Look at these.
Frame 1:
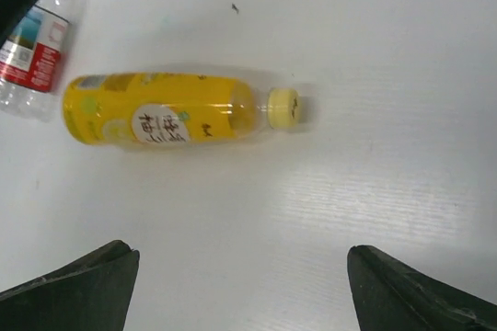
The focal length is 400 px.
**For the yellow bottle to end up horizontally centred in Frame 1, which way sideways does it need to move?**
right

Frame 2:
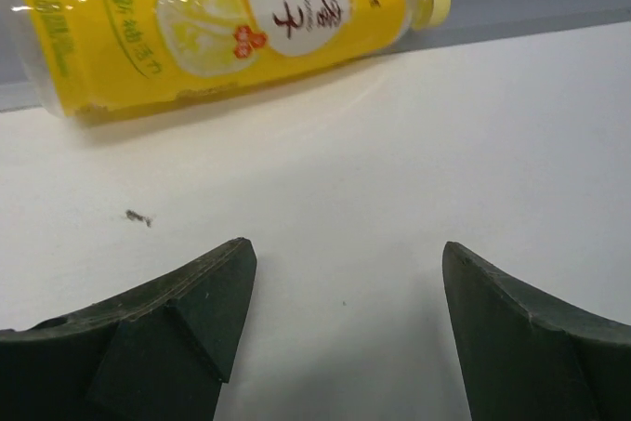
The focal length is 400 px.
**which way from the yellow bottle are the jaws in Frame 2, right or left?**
right

